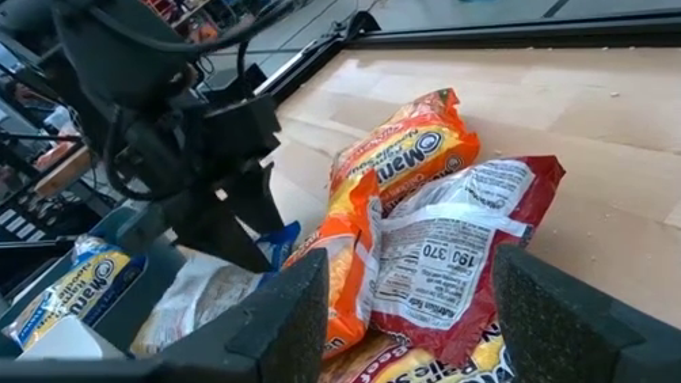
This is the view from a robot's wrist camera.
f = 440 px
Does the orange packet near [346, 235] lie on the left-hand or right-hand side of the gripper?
left

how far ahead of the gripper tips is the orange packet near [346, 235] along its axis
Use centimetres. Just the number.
11.6

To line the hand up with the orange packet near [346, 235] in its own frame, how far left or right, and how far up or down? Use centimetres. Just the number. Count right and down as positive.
(-2.2, 4.7)

